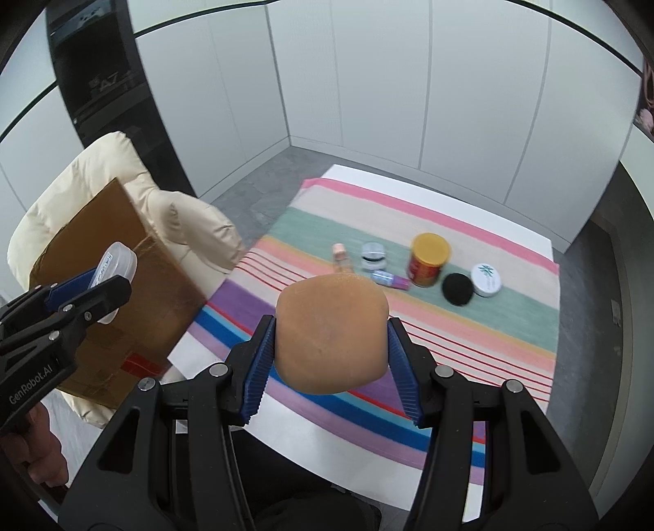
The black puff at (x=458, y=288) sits 34 cm from the camera.
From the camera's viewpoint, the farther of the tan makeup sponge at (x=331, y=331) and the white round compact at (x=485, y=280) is the white round compact.
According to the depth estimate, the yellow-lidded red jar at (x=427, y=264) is 32 cm from the camera.
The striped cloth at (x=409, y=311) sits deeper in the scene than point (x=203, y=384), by 28 cm.
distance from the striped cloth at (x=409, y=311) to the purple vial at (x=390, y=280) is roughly 5 cm
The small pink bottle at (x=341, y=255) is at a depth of 40 cm.
